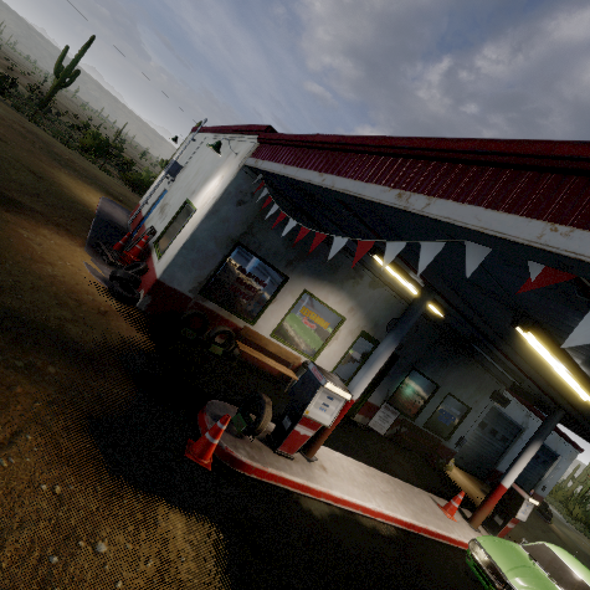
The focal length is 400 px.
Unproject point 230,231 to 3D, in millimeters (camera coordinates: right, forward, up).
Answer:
(-1497, 9283, 1514)

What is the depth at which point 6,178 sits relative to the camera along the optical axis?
11019 mm

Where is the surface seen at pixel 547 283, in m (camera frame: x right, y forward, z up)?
(1.73, 2.67, 0.08)

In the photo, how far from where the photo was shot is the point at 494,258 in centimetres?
424

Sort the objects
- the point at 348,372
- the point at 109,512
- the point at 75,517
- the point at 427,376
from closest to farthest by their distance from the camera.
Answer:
1. the point at 75,517
2. the point at 109,512
3. the point at 348,372
4. the point at 427,376

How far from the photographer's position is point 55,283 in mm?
7324

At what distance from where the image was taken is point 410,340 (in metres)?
12.8

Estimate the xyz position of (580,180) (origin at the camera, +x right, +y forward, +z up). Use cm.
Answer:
(191, 256, 77)

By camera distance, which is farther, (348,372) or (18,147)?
(18,147)

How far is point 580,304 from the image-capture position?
3.77 meters

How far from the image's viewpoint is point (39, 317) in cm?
604

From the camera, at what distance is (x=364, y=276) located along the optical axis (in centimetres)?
1120

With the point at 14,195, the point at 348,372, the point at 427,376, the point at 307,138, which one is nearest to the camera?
the point at 307,138

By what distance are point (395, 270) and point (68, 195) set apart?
11.9 metres

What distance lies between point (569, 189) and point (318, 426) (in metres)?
5.47

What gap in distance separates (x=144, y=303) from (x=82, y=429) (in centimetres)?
472

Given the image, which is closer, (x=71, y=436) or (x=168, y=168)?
(x=71, y=436)

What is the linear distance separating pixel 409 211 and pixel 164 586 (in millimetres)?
4085

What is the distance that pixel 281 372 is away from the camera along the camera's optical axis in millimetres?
10529

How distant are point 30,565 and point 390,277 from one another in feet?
32.1

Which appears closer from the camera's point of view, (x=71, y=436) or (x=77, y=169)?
(x=71, y=436)

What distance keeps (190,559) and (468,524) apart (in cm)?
918

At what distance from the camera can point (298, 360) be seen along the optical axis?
11186 millimetres
